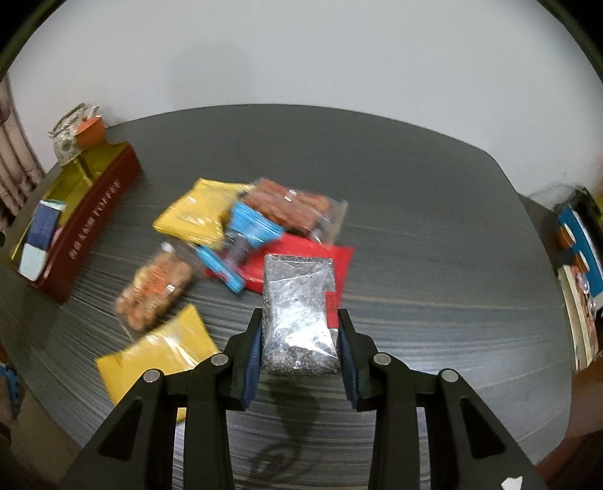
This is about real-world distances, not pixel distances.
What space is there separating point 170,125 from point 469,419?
0.532 m

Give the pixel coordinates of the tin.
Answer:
[96, 211]

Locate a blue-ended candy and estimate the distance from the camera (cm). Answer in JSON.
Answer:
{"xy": [245, 238], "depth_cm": 16.4}

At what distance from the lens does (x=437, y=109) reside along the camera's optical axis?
324mm

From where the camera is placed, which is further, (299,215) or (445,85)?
(445,85)

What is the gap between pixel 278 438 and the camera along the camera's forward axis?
0.410 feet

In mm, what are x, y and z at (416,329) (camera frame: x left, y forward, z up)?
(-93, 168, -59)

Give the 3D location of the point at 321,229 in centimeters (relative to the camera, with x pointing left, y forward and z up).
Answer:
(-1.5, 19.0, 2.3)

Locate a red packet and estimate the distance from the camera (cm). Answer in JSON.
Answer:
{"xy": [295, 246], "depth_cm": 17.8}

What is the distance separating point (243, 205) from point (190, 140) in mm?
234

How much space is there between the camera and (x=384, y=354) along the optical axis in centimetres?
7.8

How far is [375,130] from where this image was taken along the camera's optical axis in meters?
0.328

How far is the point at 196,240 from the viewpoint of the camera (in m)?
0.178

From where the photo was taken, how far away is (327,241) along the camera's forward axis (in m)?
0.186

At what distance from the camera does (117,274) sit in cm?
18.0

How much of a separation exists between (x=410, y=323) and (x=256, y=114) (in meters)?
0.393

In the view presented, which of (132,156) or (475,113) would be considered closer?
(132,156)

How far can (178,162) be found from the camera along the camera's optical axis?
273 millimetres

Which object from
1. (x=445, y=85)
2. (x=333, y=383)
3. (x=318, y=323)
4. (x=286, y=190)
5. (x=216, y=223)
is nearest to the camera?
(x=318, y=323)

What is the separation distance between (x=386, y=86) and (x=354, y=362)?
17.38 inches

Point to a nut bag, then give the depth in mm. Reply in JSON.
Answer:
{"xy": [155, 287], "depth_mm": 153}
